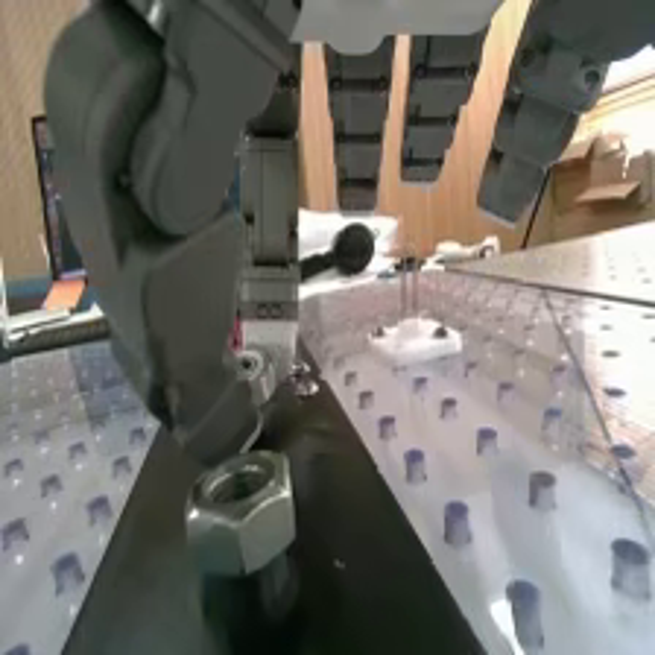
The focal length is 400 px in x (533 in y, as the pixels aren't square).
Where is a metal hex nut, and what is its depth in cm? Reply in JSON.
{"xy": [241, 516], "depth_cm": 6.6}
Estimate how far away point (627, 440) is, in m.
0.112
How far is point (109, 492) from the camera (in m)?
0.135
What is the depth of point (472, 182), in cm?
284.6
